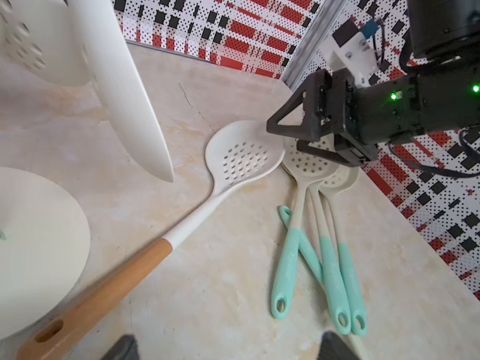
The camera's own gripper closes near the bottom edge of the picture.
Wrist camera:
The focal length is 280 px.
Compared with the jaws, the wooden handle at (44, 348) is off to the left.
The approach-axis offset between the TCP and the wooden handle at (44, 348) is 2 inches.
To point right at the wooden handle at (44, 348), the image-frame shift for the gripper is down.
